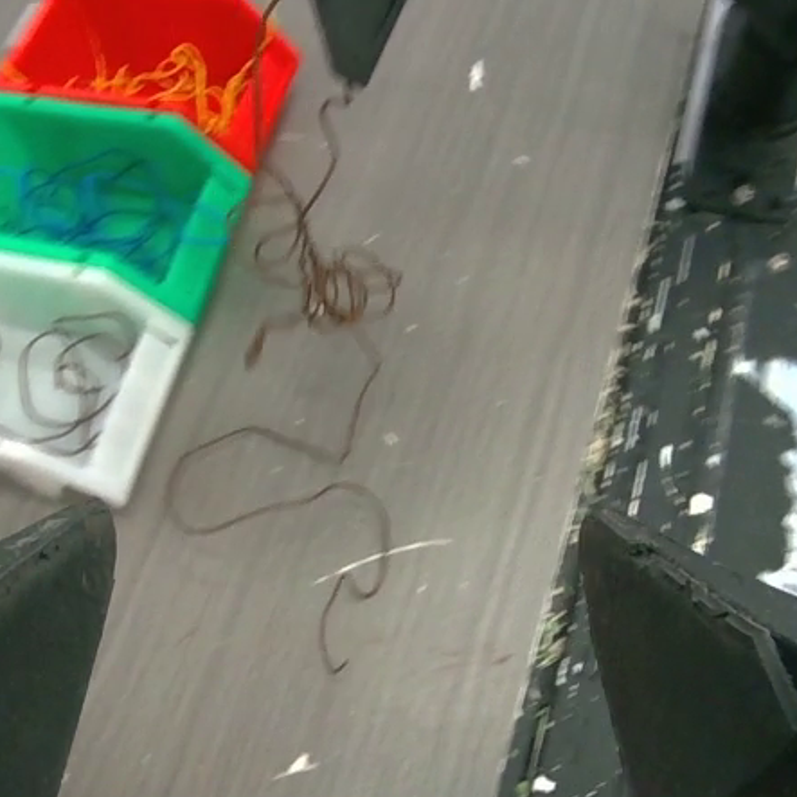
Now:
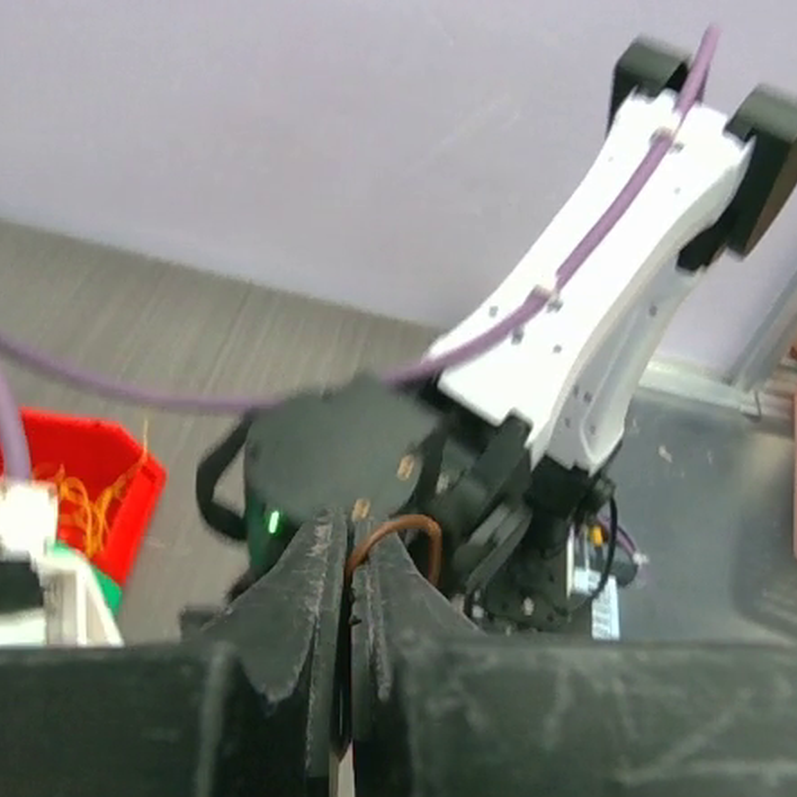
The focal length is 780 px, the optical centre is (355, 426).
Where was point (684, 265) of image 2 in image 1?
out of view
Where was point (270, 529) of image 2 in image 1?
moved
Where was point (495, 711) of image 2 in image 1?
on the gripper
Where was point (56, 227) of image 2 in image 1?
out of view
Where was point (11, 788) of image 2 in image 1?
on the gripper
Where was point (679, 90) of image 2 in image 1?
out of view
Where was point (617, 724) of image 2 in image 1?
on the gripper
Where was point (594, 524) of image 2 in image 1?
out of view
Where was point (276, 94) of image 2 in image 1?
out of view
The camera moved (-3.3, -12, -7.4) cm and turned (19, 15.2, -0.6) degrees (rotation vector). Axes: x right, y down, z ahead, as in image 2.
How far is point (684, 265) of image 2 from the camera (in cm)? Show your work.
Match in image 1: out of view, so can't triangulate
Estimated depth ~ 44.1 cm
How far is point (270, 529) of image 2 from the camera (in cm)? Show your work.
Match in image 1: it moved, so can't triangulate
Estimated depth ~ 23.1 cm
